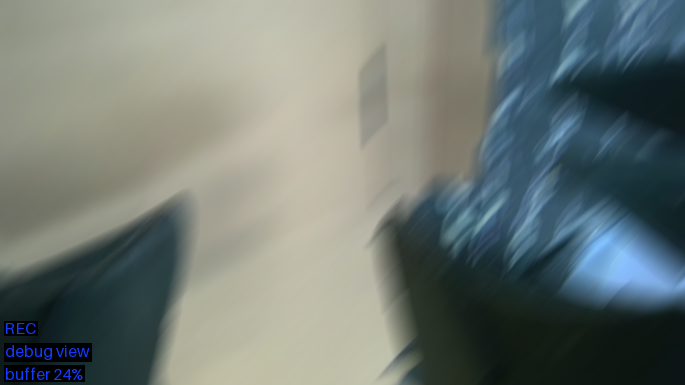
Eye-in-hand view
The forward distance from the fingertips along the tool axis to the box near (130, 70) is 0.047 m.
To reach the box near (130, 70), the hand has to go left.
